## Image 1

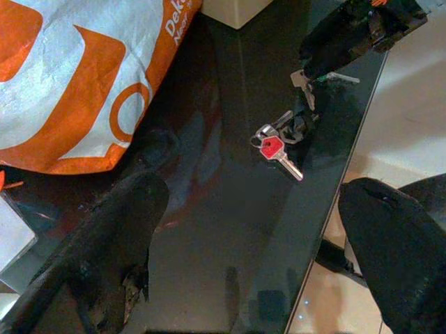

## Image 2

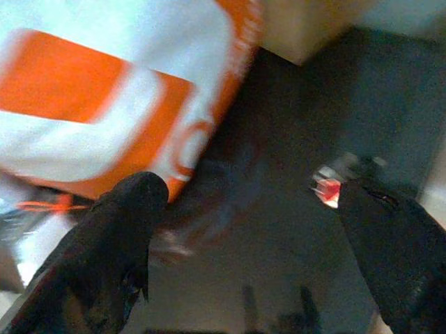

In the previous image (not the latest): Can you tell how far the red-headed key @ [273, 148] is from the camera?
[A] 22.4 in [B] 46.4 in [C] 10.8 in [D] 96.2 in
[C]
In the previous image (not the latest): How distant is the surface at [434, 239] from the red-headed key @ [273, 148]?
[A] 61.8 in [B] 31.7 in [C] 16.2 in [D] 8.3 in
[D]
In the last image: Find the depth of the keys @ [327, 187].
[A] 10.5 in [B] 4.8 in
[A]
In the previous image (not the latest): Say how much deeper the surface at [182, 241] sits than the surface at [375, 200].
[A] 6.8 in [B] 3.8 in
[A]
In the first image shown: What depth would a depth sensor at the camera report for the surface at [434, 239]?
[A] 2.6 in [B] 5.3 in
[A]
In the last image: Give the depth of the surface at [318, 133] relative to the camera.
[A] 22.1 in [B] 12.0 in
[B]
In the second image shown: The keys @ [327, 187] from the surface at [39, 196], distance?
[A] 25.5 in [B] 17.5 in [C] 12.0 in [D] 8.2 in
[C]
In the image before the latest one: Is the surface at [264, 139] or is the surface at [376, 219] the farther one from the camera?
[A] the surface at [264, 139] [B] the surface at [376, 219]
[A]
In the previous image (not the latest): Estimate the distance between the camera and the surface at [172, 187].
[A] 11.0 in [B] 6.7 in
[A]
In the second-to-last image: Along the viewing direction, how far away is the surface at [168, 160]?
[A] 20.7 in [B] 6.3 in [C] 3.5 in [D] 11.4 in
[D]
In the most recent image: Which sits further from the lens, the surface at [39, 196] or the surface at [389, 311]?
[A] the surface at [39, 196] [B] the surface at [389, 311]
[A]
